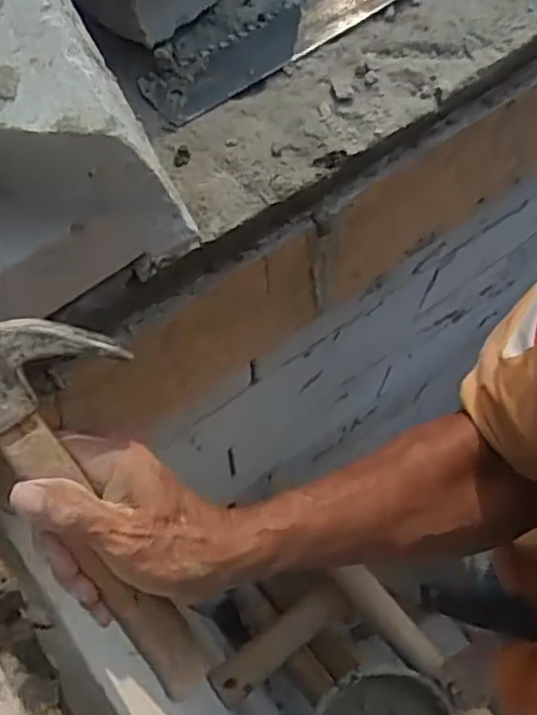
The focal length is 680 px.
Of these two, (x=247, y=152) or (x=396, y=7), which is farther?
(x=396, y=7)

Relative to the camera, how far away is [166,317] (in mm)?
555

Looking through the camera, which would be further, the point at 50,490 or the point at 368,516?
the point at 368,516

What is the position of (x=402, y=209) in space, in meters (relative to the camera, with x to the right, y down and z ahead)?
(0.132, -0.147, 0.671)

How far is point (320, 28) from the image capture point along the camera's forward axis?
601mm

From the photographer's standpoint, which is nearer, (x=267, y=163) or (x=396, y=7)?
(x=267, y=163)

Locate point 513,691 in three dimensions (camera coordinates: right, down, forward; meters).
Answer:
(0.195, 0.266, 0.562)

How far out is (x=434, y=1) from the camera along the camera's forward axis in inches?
24.30

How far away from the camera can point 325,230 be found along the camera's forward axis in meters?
0.596

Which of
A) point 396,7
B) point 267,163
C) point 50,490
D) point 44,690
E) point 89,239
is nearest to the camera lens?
point 50,490

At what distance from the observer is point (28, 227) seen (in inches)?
16.23

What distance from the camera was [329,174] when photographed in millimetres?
549

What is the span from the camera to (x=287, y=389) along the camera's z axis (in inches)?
38.59

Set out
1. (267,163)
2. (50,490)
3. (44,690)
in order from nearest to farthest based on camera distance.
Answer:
1. (50,490)
2. (44,690)
3. (267,163)

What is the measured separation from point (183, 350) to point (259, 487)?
0.840 m

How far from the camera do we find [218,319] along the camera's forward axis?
60.9cm

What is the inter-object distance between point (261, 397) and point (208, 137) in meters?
0.449

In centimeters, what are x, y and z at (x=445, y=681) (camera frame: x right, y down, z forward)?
(32.0, 58.6, 127.5)

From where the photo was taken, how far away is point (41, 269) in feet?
1.388

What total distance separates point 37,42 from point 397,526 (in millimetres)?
338

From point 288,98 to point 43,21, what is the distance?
0.905 feet

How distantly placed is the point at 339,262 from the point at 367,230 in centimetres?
4.2

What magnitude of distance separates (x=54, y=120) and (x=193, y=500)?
207mm
